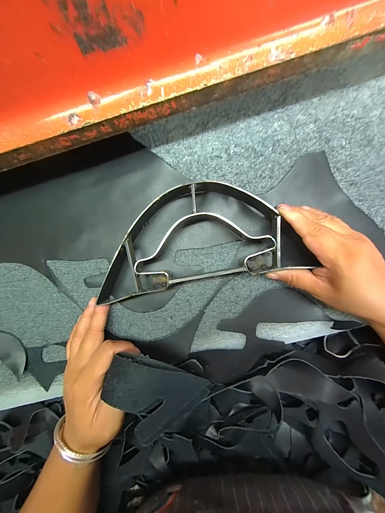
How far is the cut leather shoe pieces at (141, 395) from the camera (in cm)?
19.6
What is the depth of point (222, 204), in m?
0.211
